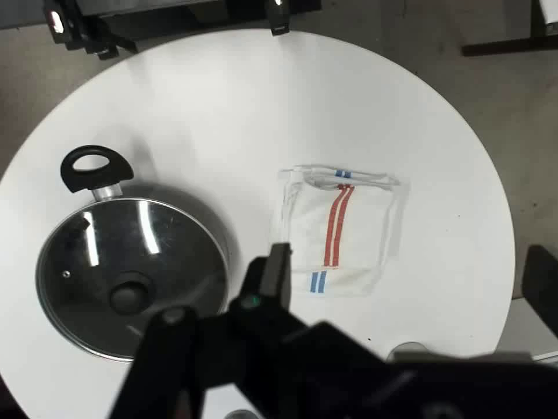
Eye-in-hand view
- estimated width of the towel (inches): 7.5
